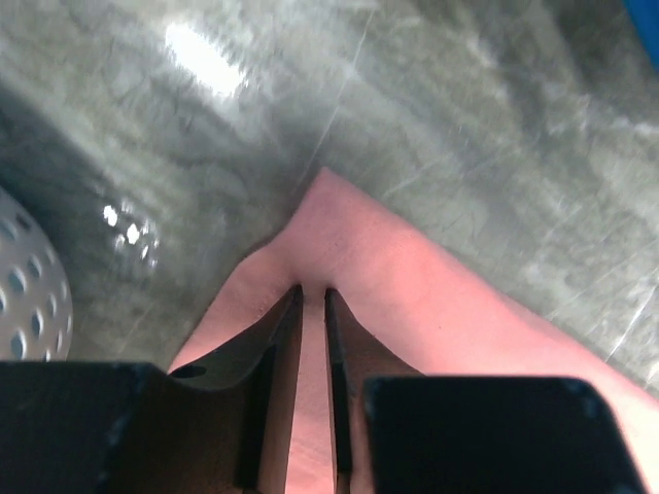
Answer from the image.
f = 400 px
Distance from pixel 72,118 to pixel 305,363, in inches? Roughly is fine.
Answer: 5 inches
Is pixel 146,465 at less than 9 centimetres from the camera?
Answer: yep
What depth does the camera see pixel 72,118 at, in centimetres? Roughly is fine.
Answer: 12 centimetres
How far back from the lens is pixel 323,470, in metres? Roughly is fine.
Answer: 0.18 metres
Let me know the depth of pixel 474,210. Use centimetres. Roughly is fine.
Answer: 16 centimetres
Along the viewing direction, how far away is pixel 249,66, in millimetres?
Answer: 129 millimetres
